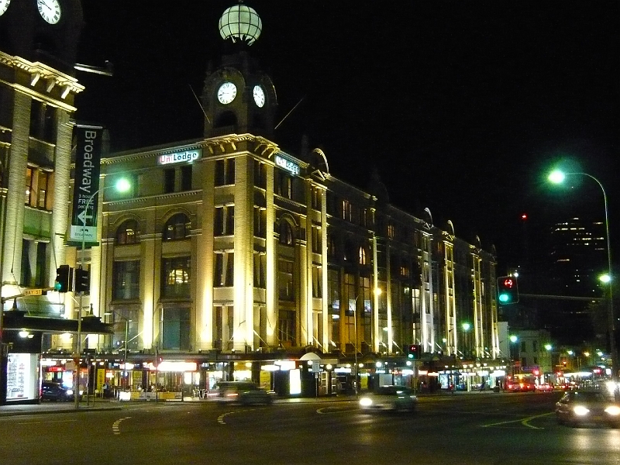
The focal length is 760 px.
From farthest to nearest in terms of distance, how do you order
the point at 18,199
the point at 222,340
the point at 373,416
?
1. the point at 222,340
2. the point at 18,199
3. the point at 373,416

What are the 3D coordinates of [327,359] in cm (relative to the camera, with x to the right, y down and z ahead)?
(149, 1092, 6512)

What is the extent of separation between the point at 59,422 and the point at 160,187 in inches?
1411

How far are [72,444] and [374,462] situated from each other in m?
8.28

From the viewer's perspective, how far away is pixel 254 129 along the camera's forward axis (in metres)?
59.9

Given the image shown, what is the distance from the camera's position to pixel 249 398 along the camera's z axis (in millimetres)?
45062

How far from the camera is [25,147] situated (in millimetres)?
41062

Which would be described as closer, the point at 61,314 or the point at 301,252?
the point at 61,314

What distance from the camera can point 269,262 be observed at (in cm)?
6097

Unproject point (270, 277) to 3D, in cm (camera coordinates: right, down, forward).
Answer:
(-313, 357, 6091)

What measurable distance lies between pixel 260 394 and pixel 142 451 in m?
28.1

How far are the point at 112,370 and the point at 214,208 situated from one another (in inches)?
630

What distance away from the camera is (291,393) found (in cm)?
6166

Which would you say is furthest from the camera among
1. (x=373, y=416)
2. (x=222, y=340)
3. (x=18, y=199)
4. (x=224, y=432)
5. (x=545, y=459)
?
(x=222, y=340)

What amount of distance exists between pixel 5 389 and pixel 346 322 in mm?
38829

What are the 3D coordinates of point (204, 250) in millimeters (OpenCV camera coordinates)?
(-8321, 1432, 59812)

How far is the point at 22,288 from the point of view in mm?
40344

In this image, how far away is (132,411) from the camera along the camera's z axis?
1486 inches

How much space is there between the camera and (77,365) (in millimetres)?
39969

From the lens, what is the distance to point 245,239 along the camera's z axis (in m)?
58.6

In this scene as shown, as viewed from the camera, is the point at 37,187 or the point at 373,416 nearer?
the point at 373,416

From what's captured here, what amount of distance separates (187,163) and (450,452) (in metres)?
46.4

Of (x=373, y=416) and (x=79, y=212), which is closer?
(x=373, y=416)
